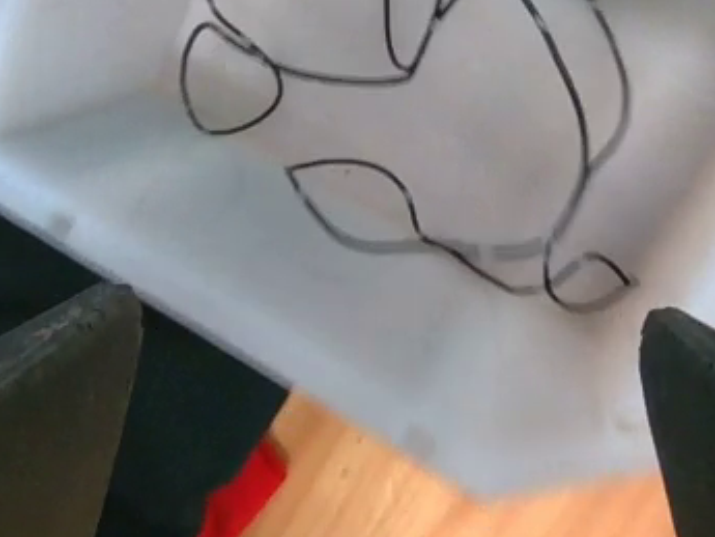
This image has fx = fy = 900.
<question>How far back from the lens is the surface at (359, 237), in mm?</question>
<answer>231</answer>
<question>Length of the straight line joining the surface at (407, 293) and the surface at (307, 253), in mm?</question>
<answer>26</answer>
<question>Say the depth of the surface at (693, 247). (Unit: mm)</question>
<answer>202</answer>
